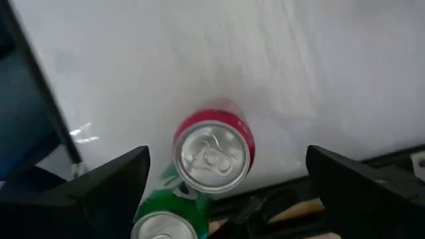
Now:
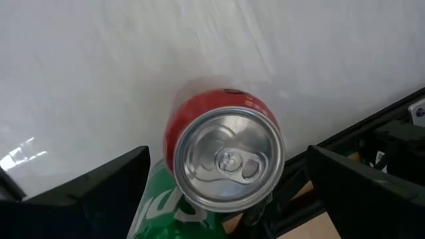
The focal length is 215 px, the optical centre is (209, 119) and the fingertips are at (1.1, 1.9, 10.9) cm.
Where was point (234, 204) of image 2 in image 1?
[211, 188]
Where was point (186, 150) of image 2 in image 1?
[186, 145]
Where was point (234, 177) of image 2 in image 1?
[213, 169]
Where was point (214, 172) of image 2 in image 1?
[199, 162]
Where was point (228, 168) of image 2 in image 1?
[209, 161]
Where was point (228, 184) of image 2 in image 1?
[209, 173]
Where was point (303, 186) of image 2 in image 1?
[292, 207]
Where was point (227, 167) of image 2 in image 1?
[208, 161]
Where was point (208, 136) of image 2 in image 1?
[200, 138]
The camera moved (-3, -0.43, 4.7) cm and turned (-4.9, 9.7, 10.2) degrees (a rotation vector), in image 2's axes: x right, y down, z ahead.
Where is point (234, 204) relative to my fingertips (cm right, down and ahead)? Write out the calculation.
Match in image 1: (211, 188)
Lens distortion: small
With the camera's turn undone = (211, 188) rotated by (4.9, -9.7, -10.2) degrees = (185, 171)
Disparity in x = 185 - 234 = -49 px
Pixels from centre = 185 - 209 = -24 px
Depth = (focal length * move right - pixels from centre * move ahead) / disparity = (215 * (-3) - (-24) * 4.7) / (-49) = (-645 - (-112.8)) / (-49) = -532.2 / (-49) = 10.9 cm
Right of the camera = (x - centre x) * depth / focal length = (234 - 209) * 10.9 / 215 = 1.3 cm
Down from the camera = (y - centre y) * depth / focal length = (204 - 119) * 10.9 / 215 = 4.3 cm
From the fingertips = (right, down, depth) - fingertips = (1.3, 4.3, 10.9) - (1.1, 1.9, 10.9) = (0.2, 2.4, 0.0) cm
Would closing now pinch that exact spot? no
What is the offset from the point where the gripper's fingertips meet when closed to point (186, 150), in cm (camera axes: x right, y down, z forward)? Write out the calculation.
Match in image 1: (186, 145)
Lens distortion: small
With the camera's turn undone = (186, 145) rotated by (4.9, -9.7, -10.2) degrees = (152, 134)
Disparity in x = 152 - 186 = -34 px
Pixels from centre = 152 - 209 = -57 px
Depth = (focal length * move right - pixels from centre * move ahead) / disparity = (215 * (-3) - (-57) * 4.7) / (-34) = (-645 - (-267.9)) / (-34) = -377.1 / (-34) = 11.1 cm
Right of the camera = (x - centre x) * depth / focal length = (186 - 209) * 11.1 / 215 = -1.2 cm
Down from the camera = (y - centre y) * depth / focal length = (150 - 119) * 11.1 / 215 = 1.6 cm
From the fingertips = (right, down, depth) - fingertips = (-1.2, 1.6, 11.1) - (1.1, 1.9, 10.9) = (-2.3, -0.3, 0.2) cm
Would closing now pinch that exact spot? maybe
